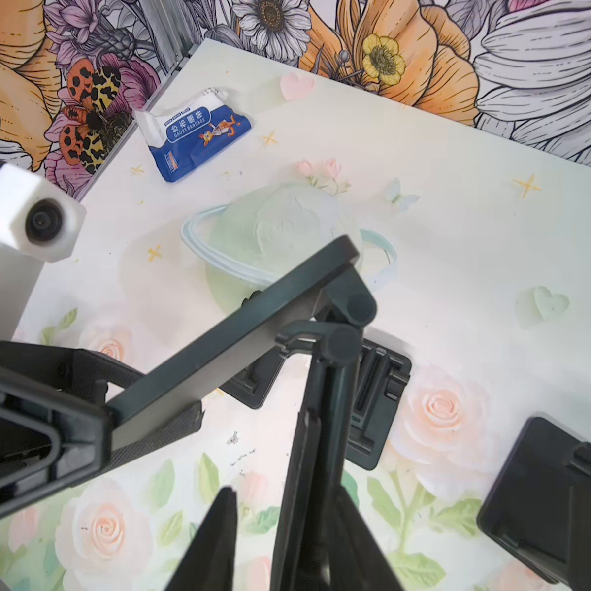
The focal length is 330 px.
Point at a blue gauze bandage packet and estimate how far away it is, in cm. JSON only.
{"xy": [185, 136], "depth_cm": 44.3}
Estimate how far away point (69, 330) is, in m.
0.419
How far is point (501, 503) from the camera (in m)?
0.302
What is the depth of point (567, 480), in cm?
29.8
